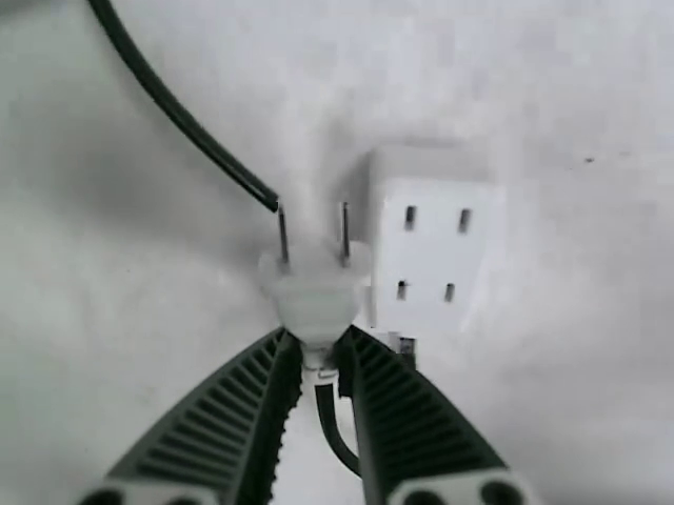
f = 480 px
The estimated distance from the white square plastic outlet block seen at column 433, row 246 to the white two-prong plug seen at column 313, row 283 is 3 cm.
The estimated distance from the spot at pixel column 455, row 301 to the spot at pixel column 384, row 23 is 7 cm.
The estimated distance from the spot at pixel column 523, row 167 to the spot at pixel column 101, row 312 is 13 cm.
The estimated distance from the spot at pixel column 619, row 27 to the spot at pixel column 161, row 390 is 18 cm.
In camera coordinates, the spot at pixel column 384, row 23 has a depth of 10 cm.
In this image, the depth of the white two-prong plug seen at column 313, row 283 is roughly 11 cm.
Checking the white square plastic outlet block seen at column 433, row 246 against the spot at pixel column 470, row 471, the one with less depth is the spot at pixel column 470, row 471.
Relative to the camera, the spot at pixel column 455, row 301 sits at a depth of 13 cm.
